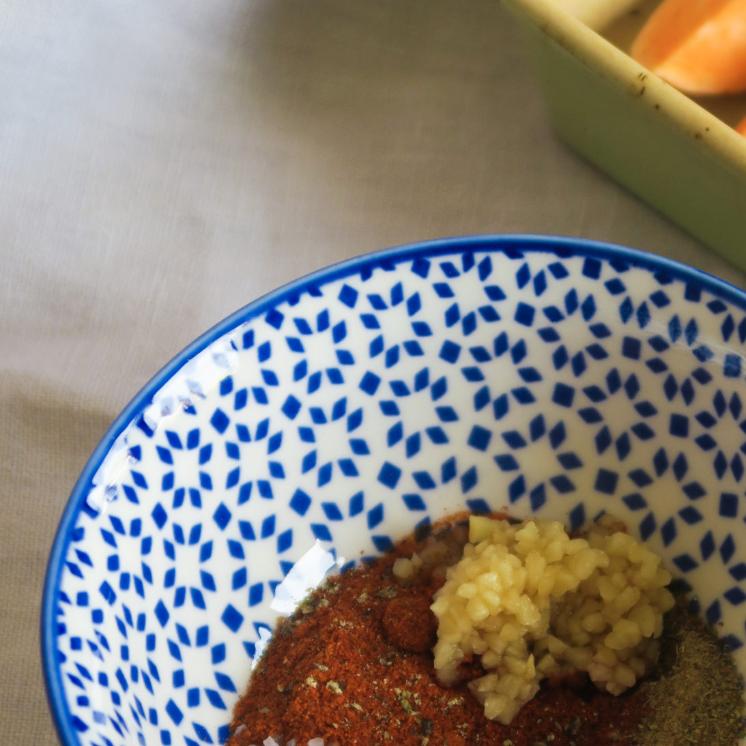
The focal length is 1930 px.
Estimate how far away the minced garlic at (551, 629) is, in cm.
31.0
